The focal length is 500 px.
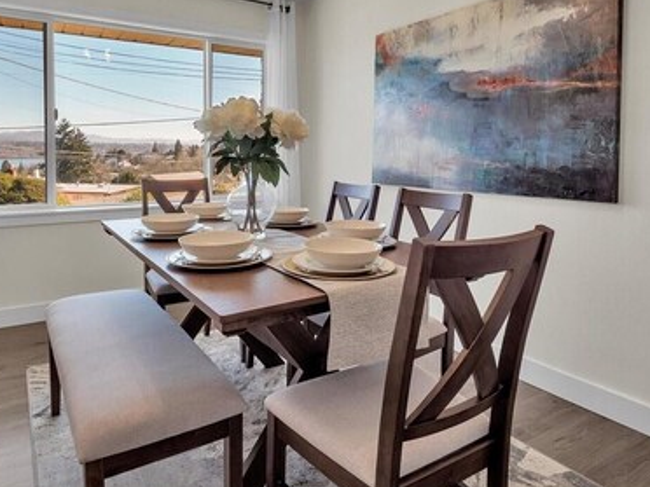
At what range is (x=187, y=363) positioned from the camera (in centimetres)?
148

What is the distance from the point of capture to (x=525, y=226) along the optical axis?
8.10ft

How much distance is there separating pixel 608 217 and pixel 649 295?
34 cm

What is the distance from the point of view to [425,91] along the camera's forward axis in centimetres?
282

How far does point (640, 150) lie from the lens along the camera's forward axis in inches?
78.1

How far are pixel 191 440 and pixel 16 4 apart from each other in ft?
9.63

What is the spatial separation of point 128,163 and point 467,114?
238 centimetres

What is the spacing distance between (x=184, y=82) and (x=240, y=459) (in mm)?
3009

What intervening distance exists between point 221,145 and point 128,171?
6.84ft

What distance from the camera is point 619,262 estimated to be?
2131mm

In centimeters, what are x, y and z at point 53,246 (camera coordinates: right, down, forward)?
(-179, 1, 324)

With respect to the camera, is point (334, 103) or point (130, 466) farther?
point (334, 103)

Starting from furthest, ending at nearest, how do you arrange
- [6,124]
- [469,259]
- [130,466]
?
1. [6,124]
2. [130,466]
3. [469,259]

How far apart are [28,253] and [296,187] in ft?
6.36

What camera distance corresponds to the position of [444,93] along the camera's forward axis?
8.87 ft

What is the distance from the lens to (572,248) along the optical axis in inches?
89.9

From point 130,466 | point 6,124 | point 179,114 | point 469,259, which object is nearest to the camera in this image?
point 469,259

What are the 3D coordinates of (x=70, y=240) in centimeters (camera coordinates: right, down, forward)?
(-170, -4, 330)

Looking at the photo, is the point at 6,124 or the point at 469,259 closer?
the point at 469,259

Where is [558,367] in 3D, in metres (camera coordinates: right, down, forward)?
(1.07, 0.55, 2.45)

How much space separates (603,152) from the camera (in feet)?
6.78

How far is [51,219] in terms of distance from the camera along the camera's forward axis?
3.20 metres

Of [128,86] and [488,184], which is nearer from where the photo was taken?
[488,184]
